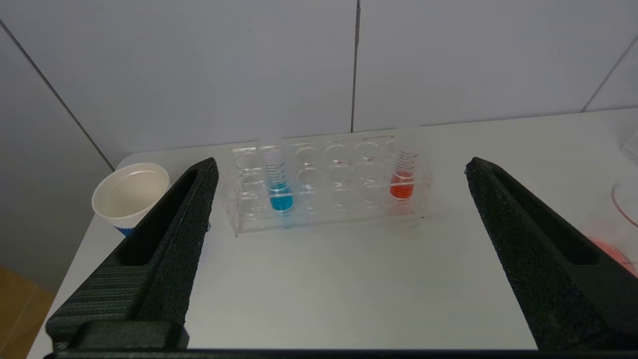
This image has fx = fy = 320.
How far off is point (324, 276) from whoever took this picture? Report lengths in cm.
Somewhere near 37 cm.
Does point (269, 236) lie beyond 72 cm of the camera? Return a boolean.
false
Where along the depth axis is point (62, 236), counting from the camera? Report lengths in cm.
The depth is 70 cm.
